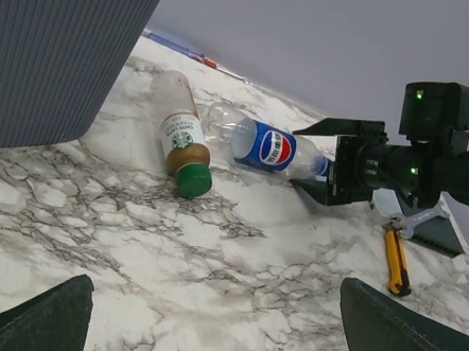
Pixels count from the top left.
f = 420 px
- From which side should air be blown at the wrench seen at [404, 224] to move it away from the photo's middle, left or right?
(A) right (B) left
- (B) left
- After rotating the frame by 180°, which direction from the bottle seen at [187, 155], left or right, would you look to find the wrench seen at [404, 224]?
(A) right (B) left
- (B) left
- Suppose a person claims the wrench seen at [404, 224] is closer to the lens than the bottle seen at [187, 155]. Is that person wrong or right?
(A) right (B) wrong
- (B) wrong
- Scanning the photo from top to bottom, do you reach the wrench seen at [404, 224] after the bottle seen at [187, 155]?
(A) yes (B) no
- (A) yes
